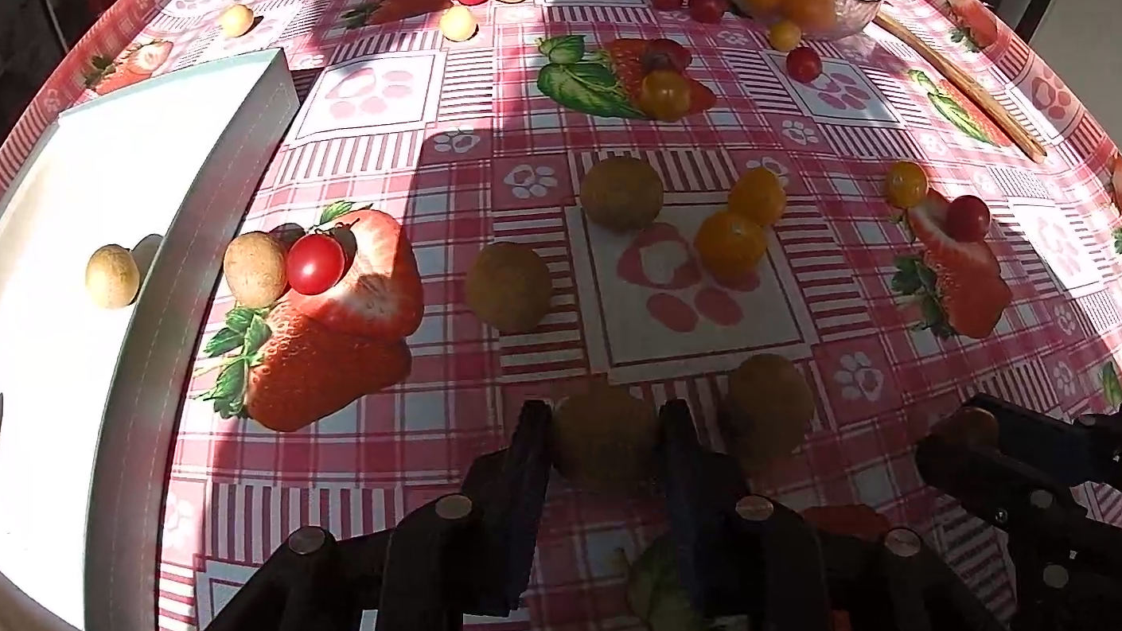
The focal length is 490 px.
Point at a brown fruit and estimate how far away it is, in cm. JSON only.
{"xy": [602, 428], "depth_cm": 10.6}
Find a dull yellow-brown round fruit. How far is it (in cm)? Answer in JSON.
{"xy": [621, 191], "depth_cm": 15.2}
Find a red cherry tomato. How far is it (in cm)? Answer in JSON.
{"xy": [315, 259], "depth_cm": 13.3}
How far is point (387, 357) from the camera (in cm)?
13.4
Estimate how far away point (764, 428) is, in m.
0.118
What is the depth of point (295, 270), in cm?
13.1
